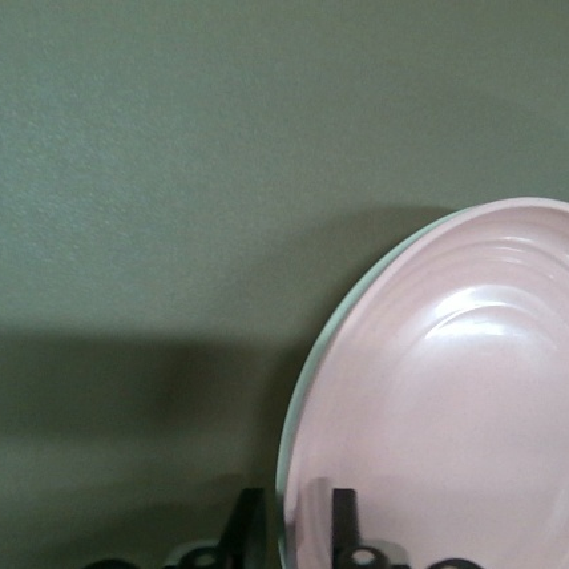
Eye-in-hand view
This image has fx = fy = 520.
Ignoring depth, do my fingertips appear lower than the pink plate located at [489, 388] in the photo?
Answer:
Yes.
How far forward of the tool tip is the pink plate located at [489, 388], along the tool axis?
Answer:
0.04 metres in the pointing direction.
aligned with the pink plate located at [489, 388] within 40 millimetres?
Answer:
No.
